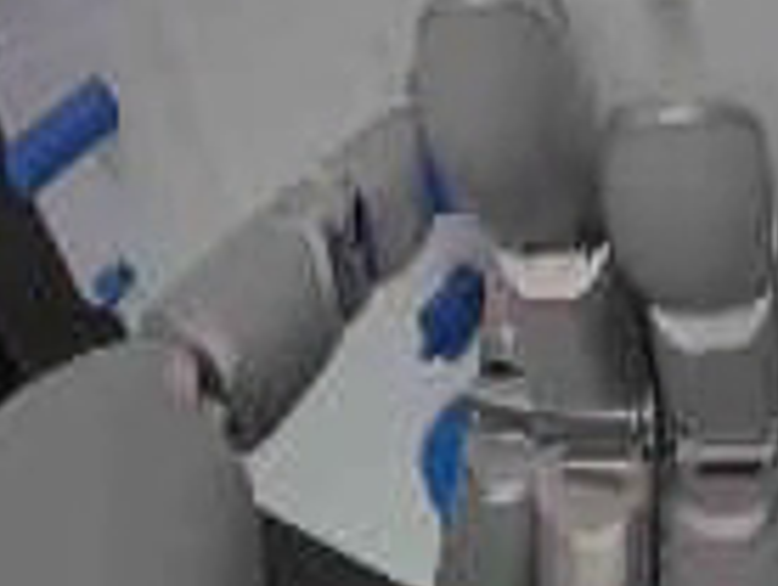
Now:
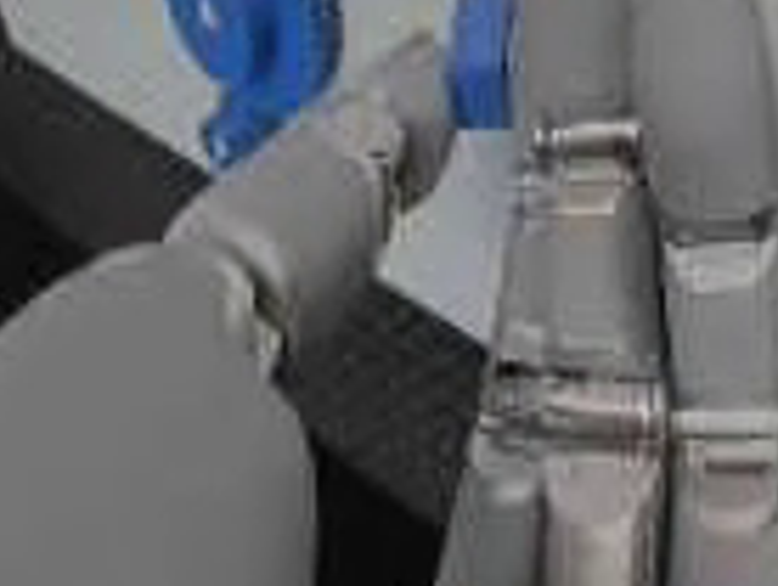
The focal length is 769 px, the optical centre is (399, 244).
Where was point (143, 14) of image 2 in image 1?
[377, 493]
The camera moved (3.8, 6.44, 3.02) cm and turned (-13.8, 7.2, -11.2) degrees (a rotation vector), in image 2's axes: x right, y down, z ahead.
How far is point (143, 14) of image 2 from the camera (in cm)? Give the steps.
In image 1: (377, 493)
Lens distortion: too large to triangulate
Depth ≈ 25.6 cm
